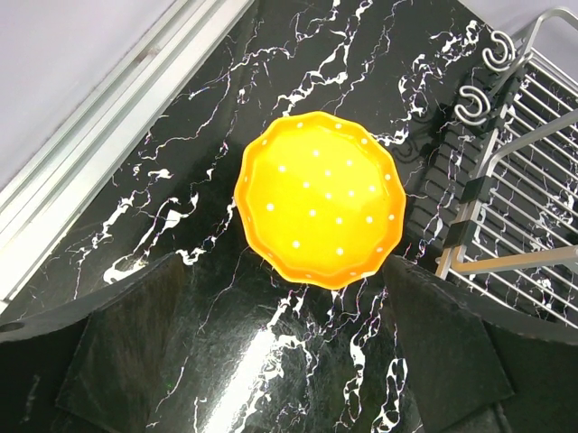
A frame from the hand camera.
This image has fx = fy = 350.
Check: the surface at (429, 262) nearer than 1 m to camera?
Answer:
Yes
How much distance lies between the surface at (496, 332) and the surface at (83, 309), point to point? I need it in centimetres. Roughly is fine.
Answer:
9
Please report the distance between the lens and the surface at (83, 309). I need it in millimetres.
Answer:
86
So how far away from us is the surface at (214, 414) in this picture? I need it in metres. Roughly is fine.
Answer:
0.33
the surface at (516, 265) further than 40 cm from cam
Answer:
No
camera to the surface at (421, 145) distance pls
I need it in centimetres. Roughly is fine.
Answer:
46
